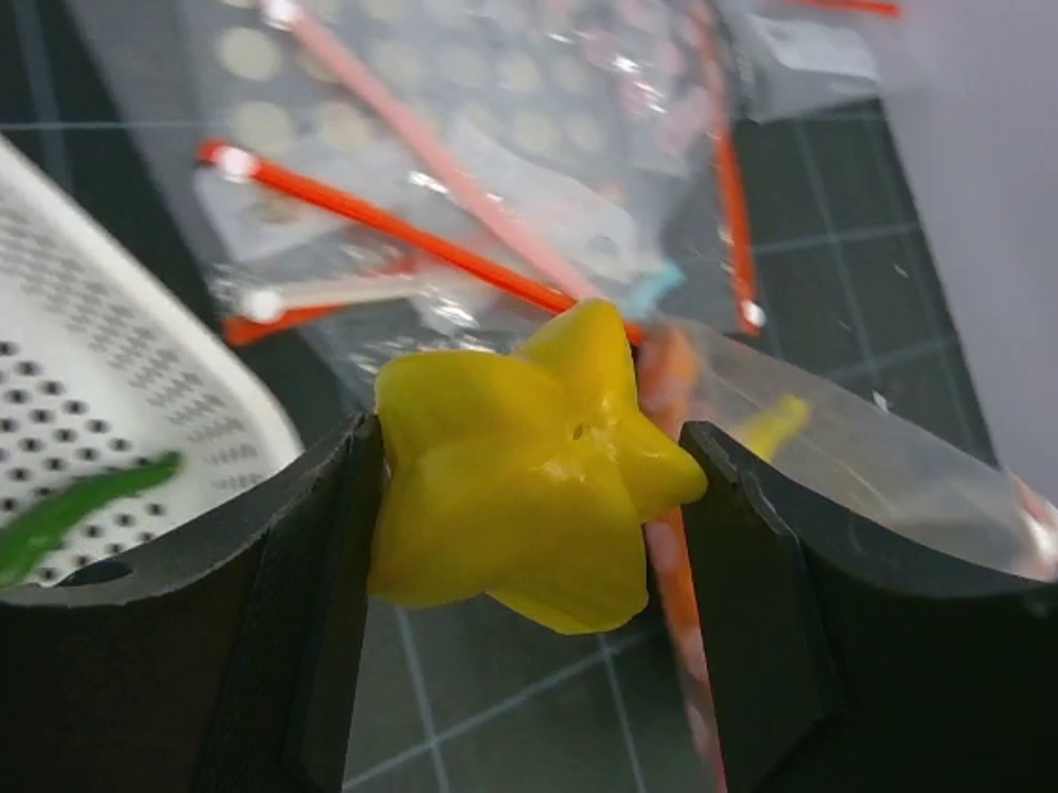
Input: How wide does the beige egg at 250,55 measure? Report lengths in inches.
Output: 1.2
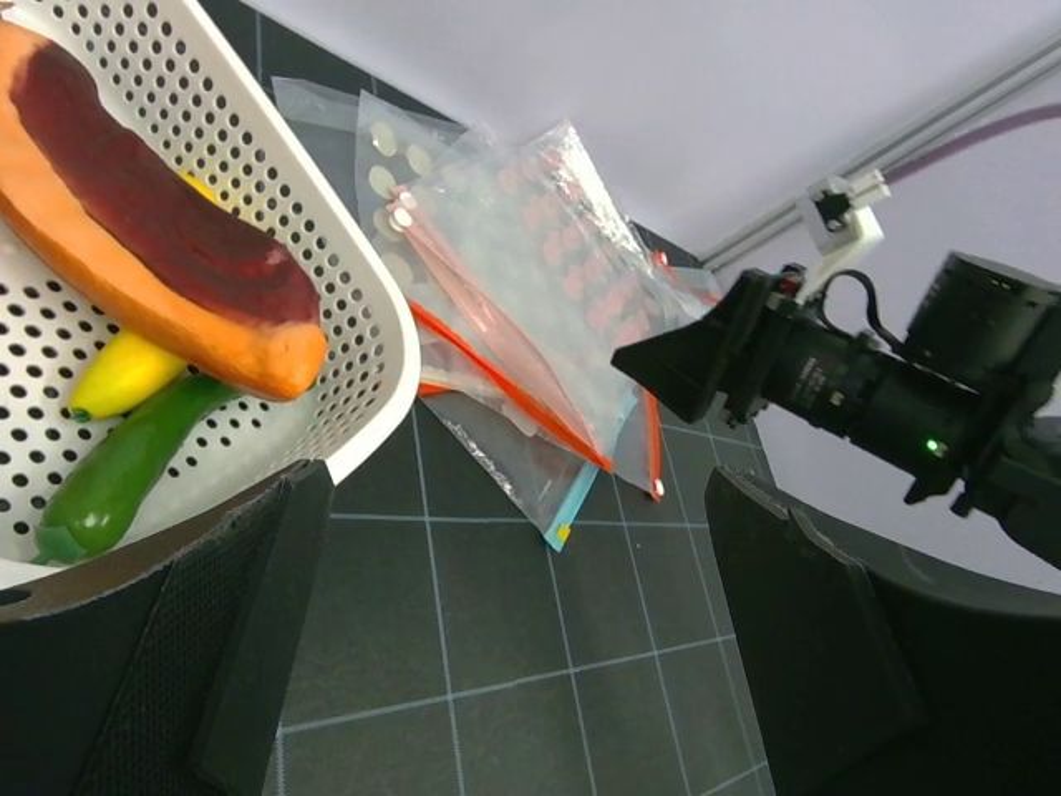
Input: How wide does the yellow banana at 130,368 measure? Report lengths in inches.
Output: 1.0
